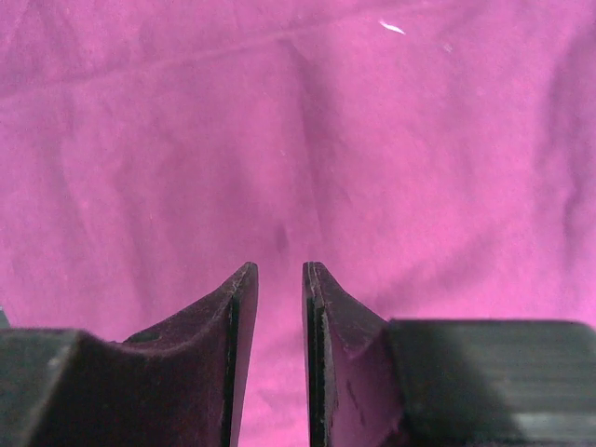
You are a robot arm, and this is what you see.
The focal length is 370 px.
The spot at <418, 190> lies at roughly 0.167 metres from the camera.
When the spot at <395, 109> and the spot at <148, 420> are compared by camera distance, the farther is the spot at <395, 109>.
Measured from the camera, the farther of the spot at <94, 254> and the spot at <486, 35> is the spot at <94, 254>.
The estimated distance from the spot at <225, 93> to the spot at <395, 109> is 0.073 metres.
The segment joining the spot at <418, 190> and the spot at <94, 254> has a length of 0.168 metres.
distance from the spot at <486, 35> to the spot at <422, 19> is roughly 0.026 metres
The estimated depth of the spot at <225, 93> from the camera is 0.158 metres.
